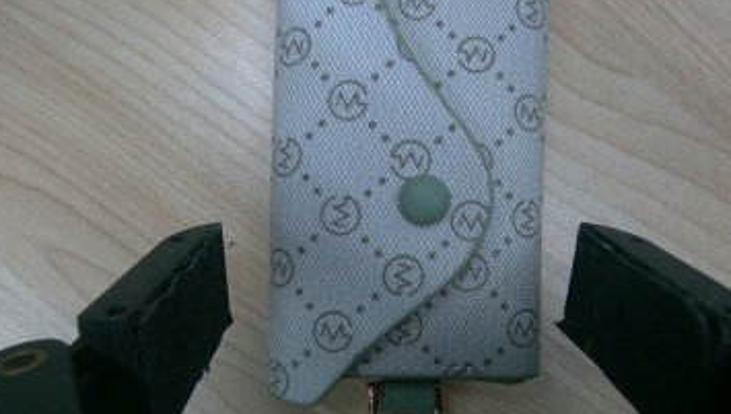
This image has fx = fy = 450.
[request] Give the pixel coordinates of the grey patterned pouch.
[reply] <408, 178>
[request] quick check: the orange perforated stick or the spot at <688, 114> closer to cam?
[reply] Not found.
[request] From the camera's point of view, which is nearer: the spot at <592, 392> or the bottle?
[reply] Not found.
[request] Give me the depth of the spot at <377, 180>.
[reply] 9.4 centimeters.
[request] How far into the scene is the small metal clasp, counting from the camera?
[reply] 10.8 centimeters.
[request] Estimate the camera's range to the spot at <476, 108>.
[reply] 10.1 centimeters.
